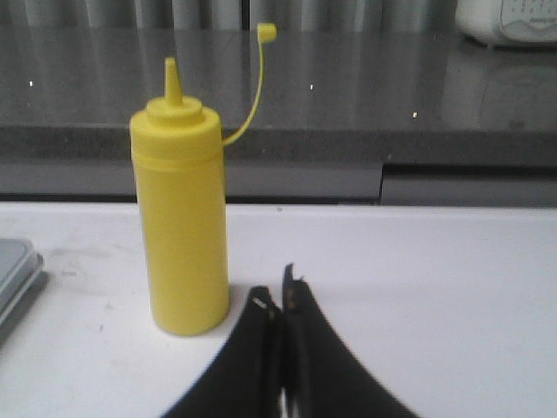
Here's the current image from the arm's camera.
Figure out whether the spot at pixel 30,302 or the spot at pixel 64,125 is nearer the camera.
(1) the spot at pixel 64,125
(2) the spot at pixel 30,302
(2) the spot at pixel 30,302
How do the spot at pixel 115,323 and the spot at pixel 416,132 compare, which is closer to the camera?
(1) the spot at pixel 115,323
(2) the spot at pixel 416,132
(1) the spot at pixel 115,323
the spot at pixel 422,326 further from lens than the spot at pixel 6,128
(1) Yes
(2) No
(2) No
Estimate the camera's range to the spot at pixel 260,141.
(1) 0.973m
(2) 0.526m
(2) 0.526m
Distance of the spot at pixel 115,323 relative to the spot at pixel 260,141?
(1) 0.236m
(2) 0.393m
(1) 0.236m
